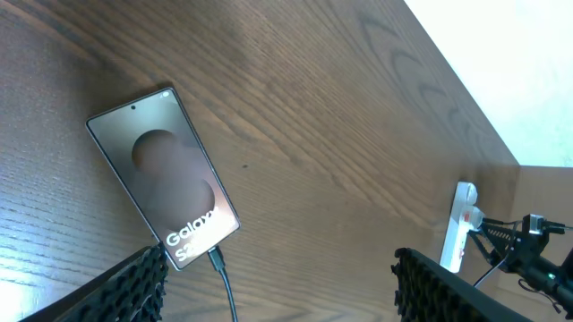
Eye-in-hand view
To fit around the phone, the fingers should spread 77 millimetres.
The maximum extent of the phone is roughly 159 millimetres.
